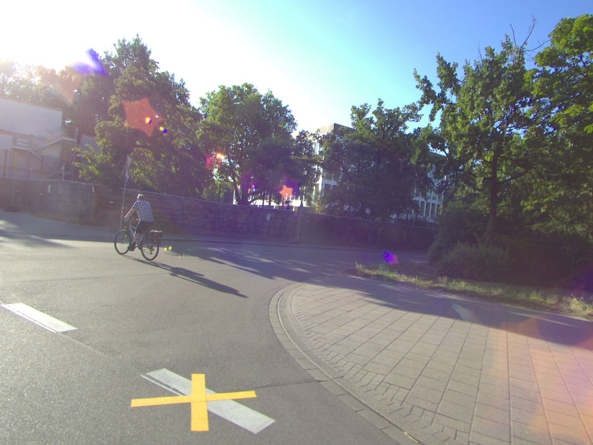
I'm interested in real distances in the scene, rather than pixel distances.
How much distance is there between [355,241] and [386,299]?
22.6m

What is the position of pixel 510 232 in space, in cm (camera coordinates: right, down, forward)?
(1020, 47, 1677)

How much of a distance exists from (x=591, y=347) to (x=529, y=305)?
14.8ft

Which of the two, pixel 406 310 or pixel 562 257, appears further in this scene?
pixel 562 257

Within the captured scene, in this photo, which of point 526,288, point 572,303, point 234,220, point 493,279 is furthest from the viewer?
point 234,220

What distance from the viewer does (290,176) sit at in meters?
26.1

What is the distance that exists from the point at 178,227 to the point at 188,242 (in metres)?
3.68

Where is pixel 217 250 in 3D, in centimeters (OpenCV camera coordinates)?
(-350, 119, 1655)

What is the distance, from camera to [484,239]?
15524 mm

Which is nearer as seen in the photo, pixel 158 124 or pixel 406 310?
pixel 406 310

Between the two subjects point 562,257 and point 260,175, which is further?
point 260,175

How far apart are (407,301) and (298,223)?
19265 mm

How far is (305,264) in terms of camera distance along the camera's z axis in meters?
15.0

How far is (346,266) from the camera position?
16290mm

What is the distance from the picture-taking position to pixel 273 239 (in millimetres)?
26448

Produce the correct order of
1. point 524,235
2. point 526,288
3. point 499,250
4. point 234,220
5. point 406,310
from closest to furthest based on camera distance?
1. point 406,310
2. point 526,288
3. point 499,250
4. point 524,235
5. point 234,220

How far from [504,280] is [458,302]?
5438 mm

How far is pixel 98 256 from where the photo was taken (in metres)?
10.7

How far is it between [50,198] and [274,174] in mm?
13583

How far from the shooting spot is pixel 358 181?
32.6 m

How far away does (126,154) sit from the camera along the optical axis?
2135cm

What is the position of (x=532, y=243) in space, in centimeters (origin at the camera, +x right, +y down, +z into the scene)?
(958, 83, 1421)

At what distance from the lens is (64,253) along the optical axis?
419 inches
